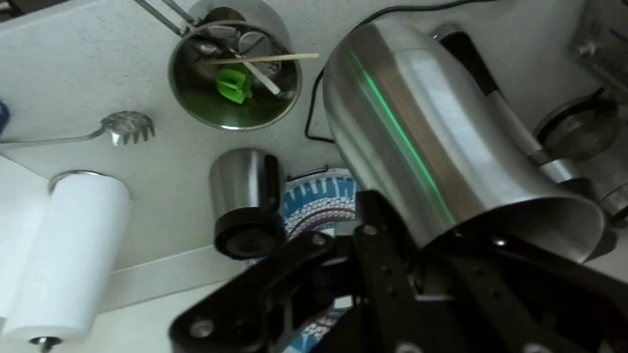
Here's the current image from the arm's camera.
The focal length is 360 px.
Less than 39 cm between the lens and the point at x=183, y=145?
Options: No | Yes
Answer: No
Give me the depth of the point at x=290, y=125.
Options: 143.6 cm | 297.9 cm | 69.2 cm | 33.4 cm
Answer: 69.2 cm
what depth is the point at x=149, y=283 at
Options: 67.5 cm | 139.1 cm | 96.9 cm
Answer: 96.9 cm
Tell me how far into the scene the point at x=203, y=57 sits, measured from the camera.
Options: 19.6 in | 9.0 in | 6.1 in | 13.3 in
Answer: 19.6 in
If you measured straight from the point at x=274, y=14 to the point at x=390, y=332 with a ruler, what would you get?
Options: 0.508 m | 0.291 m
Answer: 0.508 m
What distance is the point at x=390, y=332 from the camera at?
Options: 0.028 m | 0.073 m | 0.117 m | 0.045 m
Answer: 0.073 m
